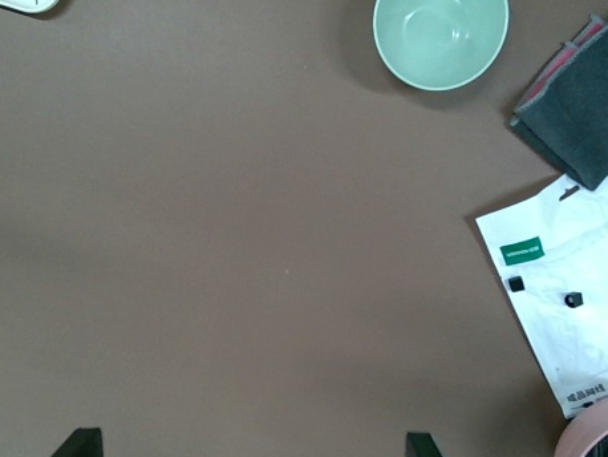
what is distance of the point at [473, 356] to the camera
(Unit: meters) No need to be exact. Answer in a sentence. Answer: The camera sees the point at [473, 356] at a depth of 0.58 m.
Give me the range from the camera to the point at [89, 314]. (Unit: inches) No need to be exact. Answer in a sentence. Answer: From the viewpoint of this photo, the point at [89, 314] is 23 in away.
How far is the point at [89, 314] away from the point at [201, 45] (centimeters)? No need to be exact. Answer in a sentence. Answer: The point at [89, 314] and the point at [201, 45] sit about 32 cm from each other.
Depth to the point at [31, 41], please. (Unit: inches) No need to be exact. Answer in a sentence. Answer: The depth of the point at [31, 41] is 21 in.
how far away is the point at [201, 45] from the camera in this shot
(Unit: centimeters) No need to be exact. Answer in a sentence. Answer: The point at [201, 45] is at a depth of 53 cm.
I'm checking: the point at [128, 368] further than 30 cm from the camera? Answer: Yes.
